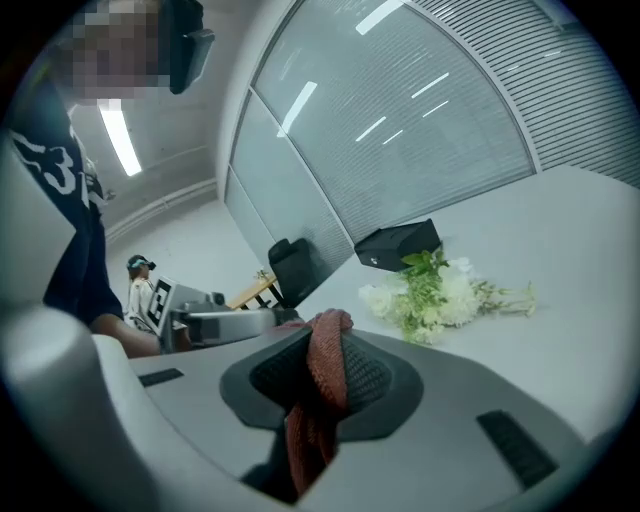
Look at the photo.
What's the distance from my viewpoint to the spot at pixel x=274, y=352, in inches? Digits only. 2.6
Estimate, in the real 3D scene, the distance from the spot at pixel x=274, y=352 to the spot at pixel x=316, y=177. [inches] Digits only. 43.9
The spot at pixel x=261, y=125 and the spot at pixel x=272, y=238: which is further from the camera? spot at pixel x=272, y=238
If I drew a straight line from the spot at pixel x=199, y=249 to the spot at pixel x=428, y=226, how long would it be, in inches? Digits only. 123.8
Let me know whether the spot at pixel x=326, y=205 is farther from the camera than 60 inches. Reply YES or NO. NO
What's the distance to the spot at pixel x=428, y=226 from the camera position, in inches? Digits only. 13.2
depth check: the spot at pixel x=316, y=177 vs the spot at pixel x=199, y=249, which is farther spot at pixel x=199, y=249
